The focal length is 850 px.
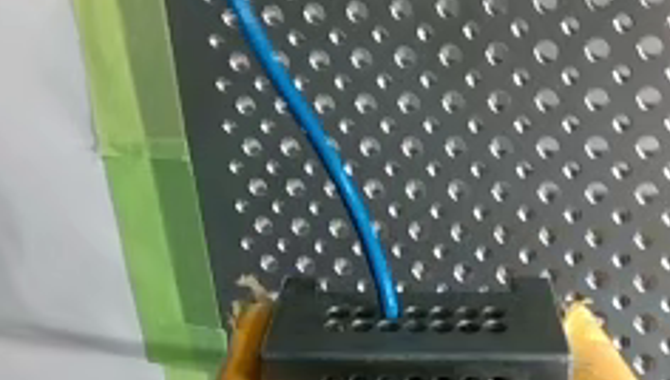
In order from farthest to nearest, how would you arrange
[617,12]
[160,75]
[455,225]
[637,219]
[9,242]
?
[9,242] → [160,75] → [455,225] → [637,219] → [617,12]

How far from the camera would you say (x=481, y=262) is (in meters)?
0.38

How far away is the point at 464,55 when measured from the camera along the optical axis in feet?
1.17

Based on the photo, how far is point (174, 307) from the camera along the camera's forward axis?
0.46m

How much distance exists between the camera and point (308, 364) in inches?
4.62

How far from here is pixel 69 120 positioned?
17.52 inches

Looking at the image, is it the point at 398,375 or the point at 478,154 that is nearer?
the point at 398,375

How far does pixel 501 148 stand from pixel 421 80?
0.148 feet

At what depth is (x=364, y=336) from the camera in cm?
12.1

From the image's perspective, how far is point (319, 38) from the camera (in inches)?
14.86

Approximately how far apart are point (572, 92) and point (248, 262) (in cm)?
18.2

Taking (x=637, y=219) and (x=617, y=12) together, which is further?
(x=637, y=219)

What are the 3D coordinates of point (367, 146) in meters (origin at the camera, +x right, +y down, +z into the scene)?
(0.015, -0.020, 0.387)

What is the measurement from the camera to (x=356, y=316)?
12.7cm

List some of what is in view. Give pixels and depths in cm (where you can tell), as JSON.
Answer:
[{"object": "blue cable", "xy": [279, 72]}, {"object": "dark grey connector block", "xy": [415, 338], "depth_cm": 11.9}]

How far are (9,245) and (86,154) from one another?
0.281ft

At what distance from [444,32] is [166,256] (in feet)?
0.63

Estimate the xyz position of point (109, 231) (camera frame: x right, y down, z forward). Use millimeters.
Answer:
(-118, 22, 459)
